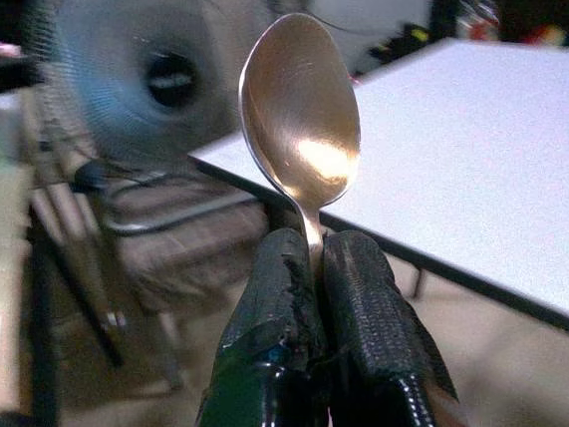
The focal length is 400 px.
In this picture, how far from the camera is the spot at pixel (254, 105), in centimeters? Around 11.0 centimeters
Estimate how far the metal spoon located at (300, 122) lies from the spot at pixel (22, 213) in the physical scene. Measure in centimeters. Around 37.2 centimeters
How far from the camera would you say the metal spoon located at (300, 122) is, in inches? Around 4.8 inches
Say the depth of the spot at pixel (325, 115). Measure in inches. Around 4.9 inches
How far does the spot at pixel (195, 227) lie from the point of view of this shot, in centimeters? Around 81.5 centimeters
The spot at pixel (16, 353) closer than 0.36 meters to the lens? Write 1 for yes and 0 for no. 1
